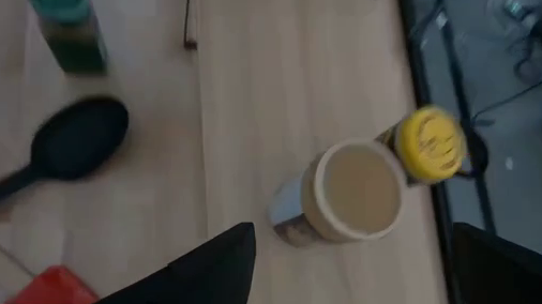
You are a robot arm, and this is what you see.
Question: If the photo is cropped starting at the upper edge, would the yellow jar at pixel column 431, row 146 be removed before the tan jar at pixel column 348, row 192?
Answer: Yes

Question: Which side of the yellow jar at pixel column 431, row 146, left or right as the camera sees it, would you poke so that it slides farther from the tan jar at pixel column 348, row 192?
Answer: Left

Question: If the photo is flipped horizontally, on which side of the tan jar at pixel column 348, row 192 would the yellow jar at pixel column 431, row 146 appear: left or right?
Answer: Left

